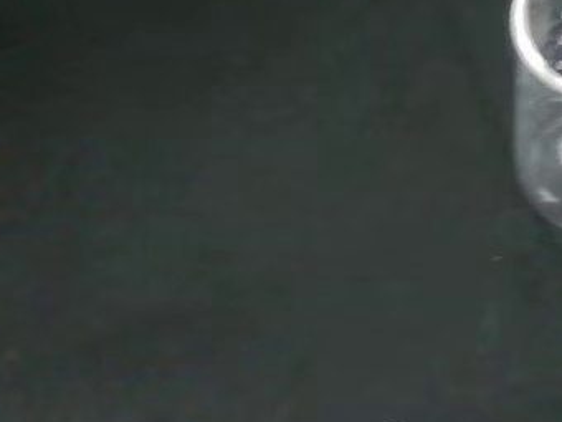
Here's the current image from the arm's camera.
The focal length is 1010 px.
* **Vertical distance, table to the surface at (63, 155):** 0 cm
